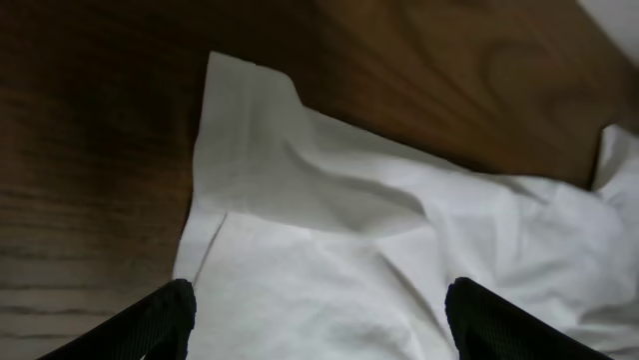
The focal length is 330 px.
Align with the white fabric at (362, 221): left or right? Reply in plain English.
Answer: To line up with the white fabric at (362, 221), the gripper must shift right.
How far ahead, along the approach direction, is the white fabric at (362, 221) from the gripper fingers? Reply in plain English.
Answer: To be level with the white fabric at (362, 221), the gripper must still advance 0.08 m.
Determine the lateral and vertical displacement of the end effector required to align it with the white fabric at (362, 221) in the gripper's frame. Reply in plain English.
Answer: To center the white fabric at (362, 221) on the tool axis, the gripper moves 0.02 m right and 0.03 m down.
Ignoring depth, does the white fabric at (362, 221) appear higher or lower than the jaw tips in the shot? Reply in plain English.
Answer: The white fabric at (362, 221) is higher in the shot.
